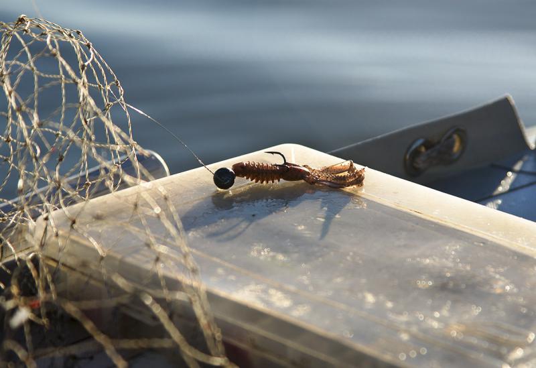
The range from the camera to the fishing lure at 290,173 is 58.9 centimeters.
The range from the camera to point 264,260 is 51.3 centimeters.
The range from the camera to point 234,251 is 52.0 centimeters.
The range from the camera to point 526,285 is 49.9 centimeters.
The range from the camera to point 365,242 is 53.1 centimeters.
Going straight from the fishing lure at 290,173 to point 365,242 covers 7.5 centimeters.
